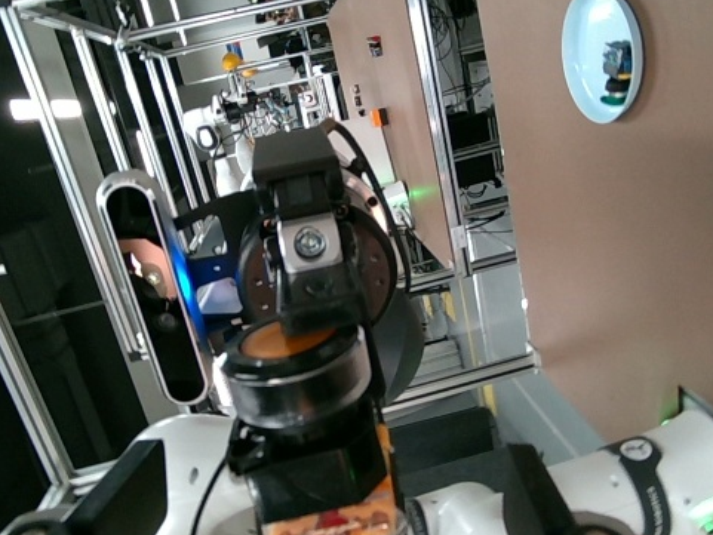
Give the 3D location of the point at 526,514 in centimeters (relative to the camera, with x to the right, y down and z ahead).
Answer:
(3.7, 5.4, 12.4)

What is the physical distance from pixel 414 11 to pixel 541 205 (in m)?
0.973

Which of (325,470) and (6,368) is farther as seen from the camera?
(6,368)

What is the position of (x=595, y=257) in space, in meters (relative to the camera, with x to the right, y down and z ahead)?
(0.413, -0.018, 0.976)

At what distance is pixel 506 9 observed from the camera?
3.522ft

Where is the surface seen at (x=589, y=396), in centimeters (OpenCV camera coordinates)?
(47.2, 26.1, 115.2)

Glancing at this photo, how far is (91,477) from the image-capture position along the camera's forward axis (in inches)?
54.78

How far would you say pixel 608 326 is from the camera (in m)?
0.992

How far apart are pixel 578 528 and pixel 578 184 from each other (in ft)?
3.090

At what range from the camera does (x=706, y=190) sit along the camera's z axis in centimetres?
65.7

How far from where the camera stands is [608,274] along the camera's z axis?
0.945 meters

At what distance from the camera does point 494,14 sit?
1.135 metres

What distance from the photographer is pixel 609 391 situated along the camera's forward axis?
1.051m

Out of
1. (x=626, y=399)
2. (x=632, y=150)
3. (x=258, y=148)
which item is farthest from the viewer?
(x=626, y=399)

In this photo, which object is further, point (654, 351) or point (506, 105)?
point (506, 105)

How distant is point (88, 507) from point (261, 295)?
16.6 cm

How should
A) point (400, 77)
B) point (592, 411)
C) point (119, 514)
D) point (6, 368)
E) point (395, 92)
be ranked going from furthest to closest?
point (395, 92)
point (400, 77)
point (6, 368)
point (592, 411)
point (119, 514)

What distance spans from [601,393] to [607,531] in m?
1.089

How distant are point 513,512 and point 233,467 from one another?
0.070 metres

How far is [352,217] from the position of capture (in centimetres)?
21.4

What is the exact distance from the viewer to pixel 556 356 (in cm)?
127.4

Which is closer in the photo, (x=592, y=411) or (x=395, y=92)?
(x=592, y=411)

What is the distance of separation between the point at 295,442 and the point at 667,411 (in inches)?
34.98
